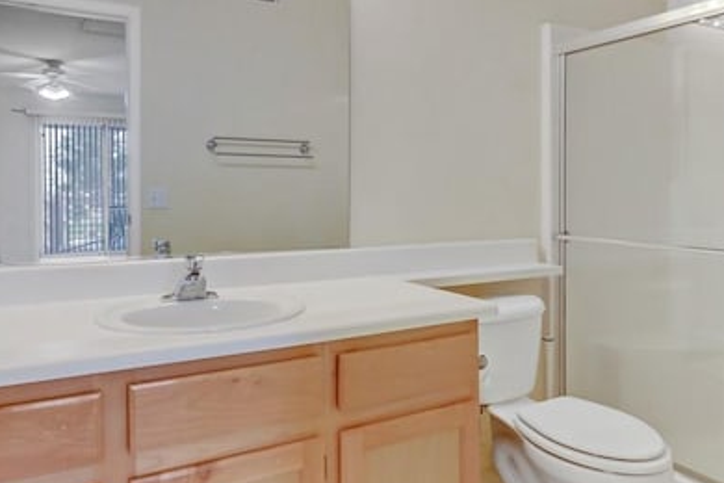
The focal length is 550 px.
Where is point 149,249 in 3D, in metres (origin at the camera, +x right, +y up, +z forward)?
(-0.62, -0.02, 1.56)

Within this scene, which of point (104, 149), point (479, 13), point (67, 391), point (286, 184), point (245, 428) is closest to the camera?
point (67, 391)

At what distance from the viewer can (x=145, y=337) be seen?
43.2 inches

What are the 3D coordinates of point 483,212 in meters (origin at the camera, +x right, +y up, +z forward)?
(0.48, 0.12, 2.23)

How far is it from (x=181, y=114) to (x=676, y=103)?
2.01m

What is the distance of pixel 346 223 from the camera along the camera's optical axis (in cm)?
188

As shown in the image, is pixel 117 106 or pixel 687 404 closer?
pixel 117 106

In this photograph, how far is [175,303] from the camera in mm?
1423

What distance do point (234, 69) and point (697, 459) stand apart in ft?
7.18

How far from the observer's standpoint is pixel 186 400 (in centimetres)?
110

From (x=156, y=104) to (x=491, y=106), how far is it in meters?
1.32

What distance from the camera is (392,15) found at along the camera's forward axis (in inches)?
75.9

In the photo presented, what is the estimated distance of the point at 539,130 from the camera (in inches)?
92.5

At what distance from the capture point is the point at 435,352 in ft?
4.66

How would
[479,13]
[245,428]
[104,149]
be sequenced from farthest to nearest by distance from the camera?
[479,13], [104,149], [245,428]

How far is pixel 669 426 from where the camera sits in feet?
7.83

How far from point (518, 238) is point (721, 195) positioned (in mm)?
743

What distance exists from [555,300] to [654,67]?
1.07 meters

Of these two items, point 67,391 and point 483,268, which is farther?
point 483,268

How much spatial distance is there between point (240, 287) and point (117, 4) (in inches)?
35.3

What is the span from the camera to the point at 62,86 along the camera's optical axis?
1.40 metres

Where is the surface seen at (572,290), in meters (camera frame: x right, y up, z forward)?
(0.90, -0.20, 2.46)

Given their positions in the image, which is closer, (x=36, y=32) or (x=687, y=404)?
(x=36, y=32)
